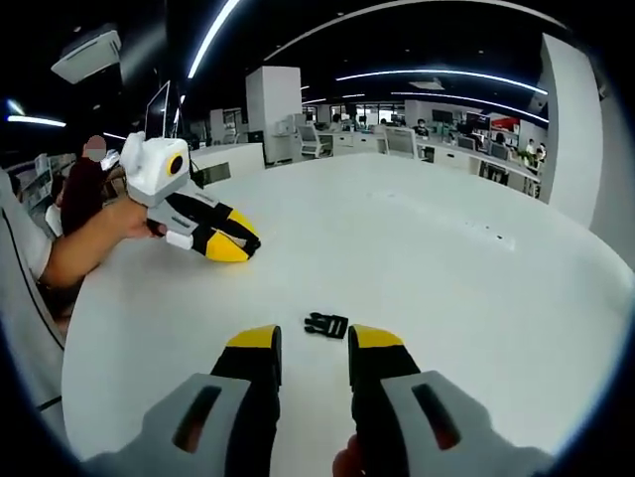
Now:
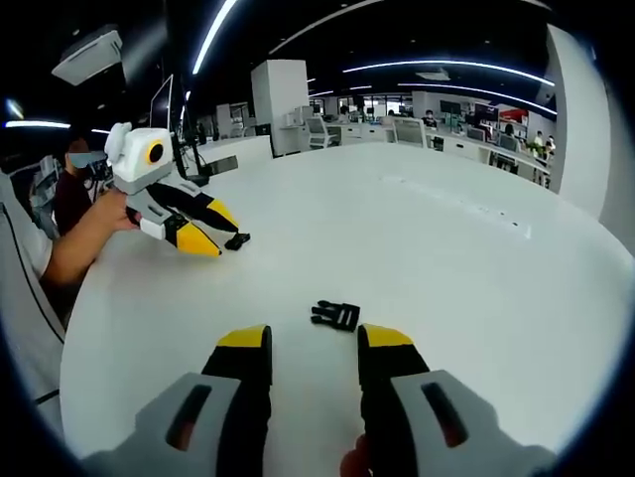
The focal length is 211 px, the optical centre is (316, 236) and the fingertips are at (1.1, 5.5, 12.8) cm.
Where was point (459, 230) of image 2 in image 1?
[446, 245]
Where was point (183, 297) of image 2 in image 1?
[189, 302]
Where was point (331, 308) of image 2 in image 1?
[322, 319]
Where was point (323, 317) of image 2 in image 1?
[316, 327]
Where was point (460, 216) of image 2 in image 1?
[449, 230]
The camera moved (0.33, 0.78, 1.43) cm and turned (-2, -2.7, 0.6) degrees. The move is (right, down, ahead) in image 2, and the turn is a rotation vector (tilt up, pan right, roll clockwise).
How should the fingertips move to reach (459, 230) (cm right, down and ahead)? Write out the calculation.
Match in image 1: (446, 245)
Lens distortion: too large to triangulate
Depth ≈ 21.9 cm
Right of the camera ≈ 18.0 cm
Down from the camera ≈ -0.9 cm
Offset = (right, down, depth) − fingertips = (18.0, -0.9, 21.9) − (1.1, 5.5, 12.8) = (16.9, -6.4, 9.1) cm
Between the fingers? no
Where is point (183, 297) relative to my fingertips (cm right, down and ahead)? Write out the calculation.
Match in image 1: (189, 302)
Lens distortion: too large to triangulate
Depth ≈ 16.1 cm
Right of the camera ≈ -12.4 cm
Down from the camera ≈ 5.6 cm
Offset = (right, down, depth) − fingertips = (-12.4, 5.6, 16.1) − (1.1, 5.5, 12.8) = (-13.5, 0.1, 3.3) cm
Between the fingers? no
